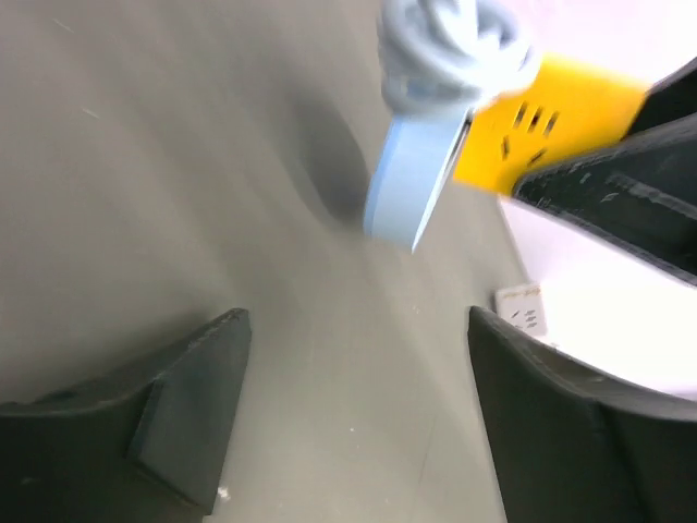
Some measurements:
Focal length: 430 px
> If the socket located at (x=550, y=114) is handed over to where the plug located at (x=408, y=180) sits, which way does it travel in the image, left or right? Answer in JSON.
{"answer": "left"}
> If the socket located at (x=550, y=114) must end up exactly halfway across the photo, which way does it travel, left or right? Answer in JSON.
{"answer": "left"}
